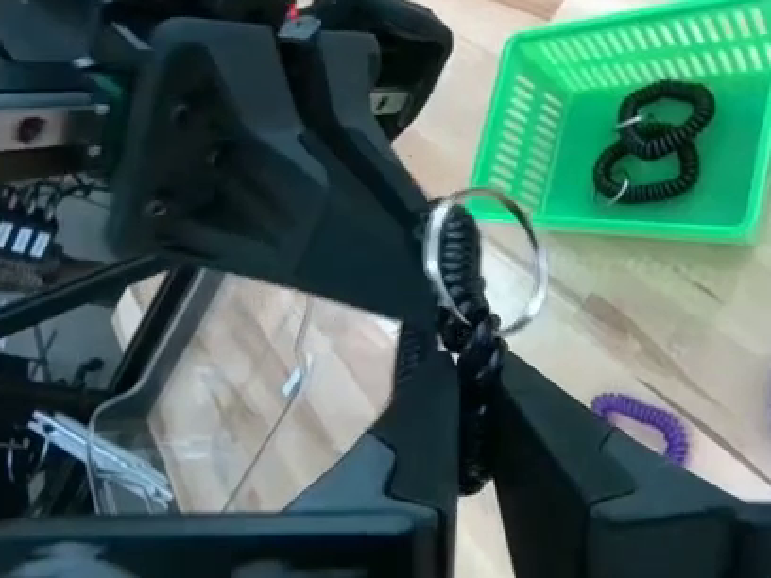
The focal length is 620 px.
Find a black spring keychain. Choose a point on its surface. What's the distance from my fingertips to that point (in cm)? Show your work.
Where the fingertips would meet: pixel (483, 384), depth ≈ 10.9 cm
Black spring keychain: pixel (651, 138), depth ≈ 32.7 cm
Ahead = object depth − fingertip depth = 32.7 − 10.9 = 21.8 cm
Right of the fingertips ≈ 11.0 cm
Down from the fingertips ≈ -9.4 cm
Straight-line distance = √(ahead² + right² + down²) = √(21.8² + 11.0² + (-9.4)²) = 26.2 cm
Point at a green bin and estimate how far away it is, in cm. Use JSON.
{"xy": [711, 40], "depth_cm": 29.8}
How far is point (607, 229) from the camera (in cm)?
29.3
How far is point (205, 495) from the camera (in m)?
0.55
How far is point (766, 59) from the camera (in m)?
0.30
